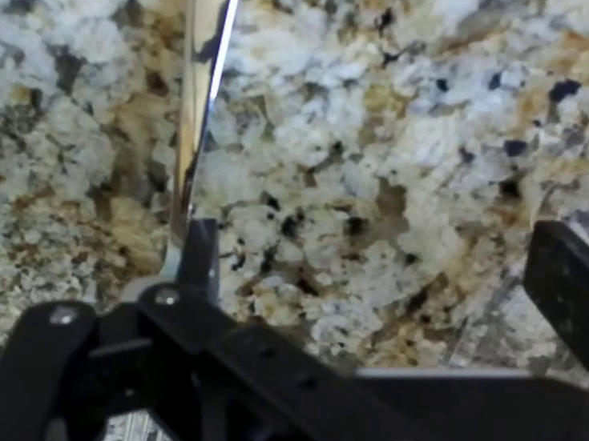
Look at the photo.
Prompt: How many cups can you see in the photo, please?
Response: There are no cups in view.

Prompt: The spot @ (208, 34) — depth?
Response: ~16.1 centimeters.

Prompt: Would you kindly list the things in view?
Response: A speckled stone surface, a long shiny metal object that looks like a utensil, and parts of a gripper are in view.

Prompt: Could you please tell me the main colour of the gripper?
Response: Black

